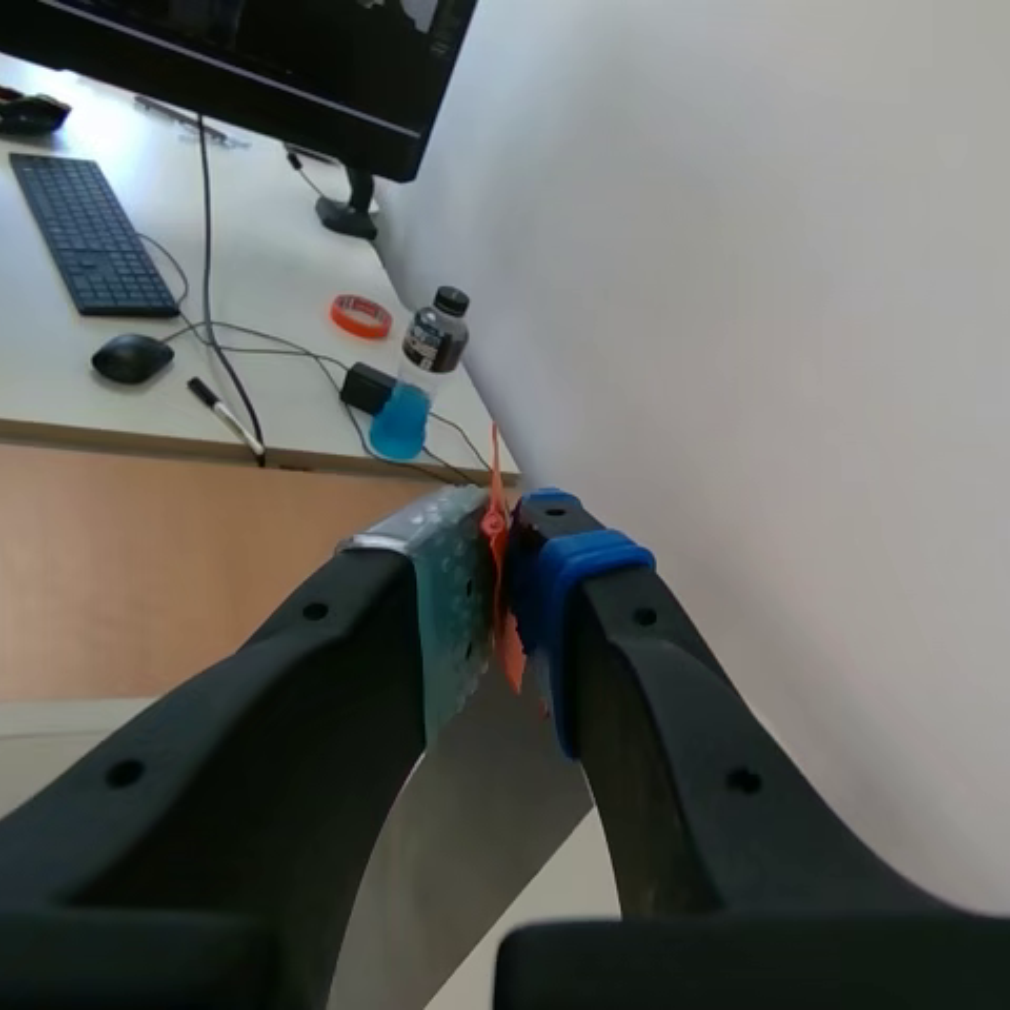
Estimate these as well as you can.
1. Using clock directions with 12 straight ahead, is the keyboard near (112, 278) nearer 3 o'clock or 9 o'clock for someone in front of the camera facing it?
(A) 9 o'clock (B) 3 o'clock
(B) 3 o'clock
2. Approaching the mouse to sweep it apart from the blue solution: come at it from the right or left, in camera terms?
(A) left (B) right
(B) right
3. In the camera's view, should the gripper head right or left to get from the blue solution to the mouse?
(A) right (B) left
(B) left
